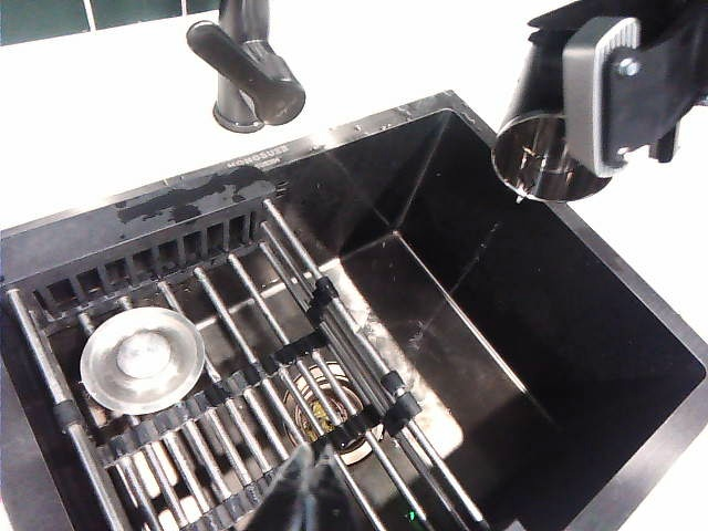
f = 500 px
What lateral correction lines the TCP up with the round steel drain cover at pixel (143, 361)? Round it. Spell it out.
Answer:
Left by six inches.
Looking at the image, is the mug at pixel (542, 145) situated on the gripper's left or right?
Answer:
Right.
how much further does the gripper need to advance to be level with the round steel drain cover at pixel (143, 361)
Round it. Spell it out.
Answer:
Nine inches.
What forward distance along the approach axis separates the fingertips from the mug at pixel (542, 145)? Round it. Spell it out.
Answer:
Twelve inches.
